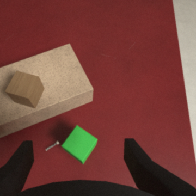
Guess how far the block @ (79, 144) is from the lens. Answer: That's 21.0 cm.
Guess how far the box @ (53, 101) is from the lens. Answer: That's 22.9 cm.
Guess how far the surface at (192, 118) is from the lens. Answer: That's 125.9 cm.
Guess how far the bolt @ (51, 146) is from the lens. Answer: That's 24.0 cm.
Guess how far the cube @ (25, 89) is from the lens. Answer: That's 19.9 cm.
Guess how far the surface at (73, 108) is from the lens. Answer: That's 26.9 cm.
